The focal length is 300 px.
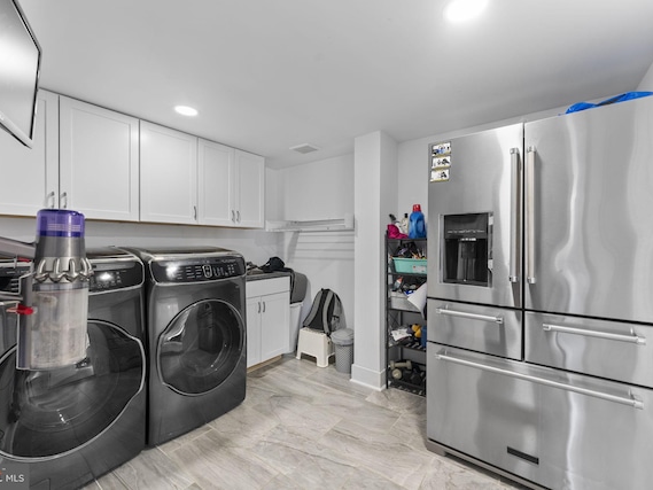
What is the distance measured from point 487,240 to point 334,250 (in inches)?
76.0

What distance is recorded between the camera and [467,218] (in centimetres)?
178

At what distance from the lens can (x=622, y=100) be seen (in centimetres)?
146

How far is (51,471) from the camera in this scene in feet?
4.53

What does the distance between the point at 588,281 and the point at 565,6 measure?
3.96ft

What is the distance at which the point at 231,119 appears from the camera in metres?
2.37

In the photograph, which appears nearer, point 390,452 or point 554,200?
point 554,200

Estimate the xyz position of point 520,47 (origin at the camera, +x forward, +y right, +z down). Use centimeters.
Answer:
(155, 99, -101)

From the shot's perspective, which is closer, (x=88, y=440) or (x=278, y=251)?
(x=88, y=440)

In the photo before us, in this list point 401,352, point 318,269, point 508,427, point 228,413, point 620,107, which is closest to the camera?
point 620,107

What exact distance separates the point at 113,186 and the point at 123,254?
2.51 feet

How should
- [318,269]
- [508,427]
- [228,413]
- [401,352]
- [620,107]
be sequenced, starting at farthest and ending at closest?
[318,269]
[401,352]
[228,413]
[508,427]
[620,107]

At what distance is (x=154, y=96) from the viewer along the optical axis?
6.51 ft

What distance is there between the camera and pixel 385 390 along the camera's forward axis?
8.57ft

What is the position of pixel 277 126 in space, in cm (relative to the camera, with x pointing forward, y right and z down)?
(253, -43, -101)

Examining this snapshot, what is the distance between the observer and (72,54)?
4.98ft

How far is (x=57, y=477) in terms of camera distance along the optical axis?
140 cm

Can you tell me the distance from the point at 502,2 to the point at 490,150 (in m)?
0.65

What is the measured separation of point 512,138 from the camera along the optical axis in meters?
1.60

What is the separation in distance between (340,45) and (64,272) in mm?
1551

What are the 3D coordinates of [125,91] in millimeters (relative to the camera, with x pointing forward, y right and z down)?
(1896, -1320, -1008)

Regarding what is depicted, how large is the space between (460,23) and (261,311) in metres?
2.57

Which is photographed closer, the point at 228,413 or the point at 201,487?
the point at 201,487
